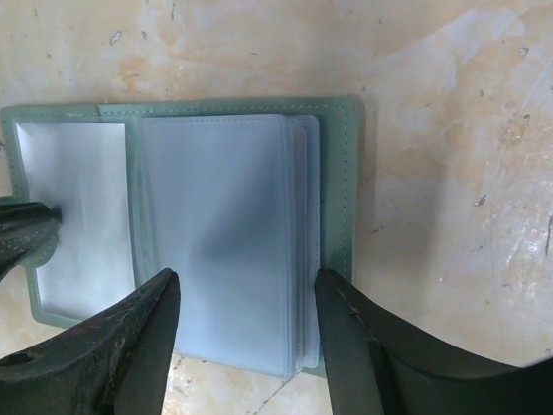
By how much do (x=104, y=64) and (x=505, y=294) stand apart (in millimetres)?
167

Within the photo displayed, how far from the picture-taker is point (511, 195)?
132mm

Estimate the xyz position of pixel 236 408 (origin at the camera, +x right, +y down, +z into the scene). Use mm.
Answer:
(-18, 89, 186)

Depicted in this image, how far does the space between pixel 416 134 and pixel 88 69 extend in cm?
12.8

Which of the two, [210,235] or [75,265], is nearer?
[210,235]

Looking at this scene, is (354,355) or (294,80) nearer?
(354,355)

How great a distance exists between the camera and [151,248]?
170mm

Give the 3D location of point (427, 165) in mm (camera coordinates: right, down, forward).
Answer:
(48, -13, 138)

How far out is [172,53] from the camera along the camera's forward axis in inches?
6.20

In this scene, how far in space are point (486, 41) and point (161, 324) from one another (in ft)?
0.40

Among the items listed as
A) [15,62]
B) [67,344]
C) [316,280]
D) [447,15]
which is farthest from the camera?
[15,62]

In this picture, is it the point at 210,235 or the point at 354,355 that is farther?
the point at 210,235

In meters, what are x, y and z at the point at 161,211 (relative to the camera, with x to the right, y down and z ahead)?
(-0.044, 0.002, 0.161)

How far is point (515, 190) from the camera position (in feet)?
0.43

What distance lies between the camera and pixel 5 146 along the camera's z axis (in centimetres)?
19.5

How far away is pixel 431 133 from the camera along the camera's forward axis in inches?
5.35

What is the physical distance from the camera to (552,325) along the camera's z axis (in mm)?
137

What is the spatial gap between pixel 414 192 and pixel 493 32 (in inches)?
2.00

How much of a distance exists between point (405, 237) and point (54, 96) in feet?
0.50

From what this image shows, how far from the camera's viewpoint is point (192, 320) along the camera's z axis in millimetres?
168

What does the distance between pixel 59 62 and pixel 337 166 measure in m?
0.12

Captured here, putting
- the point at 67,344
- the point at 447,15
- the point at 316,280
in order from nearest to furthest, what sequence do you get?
the point at 67,344, the point at 447,15, the point at 316,280

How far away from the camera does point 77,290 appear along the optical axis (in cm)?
19.6
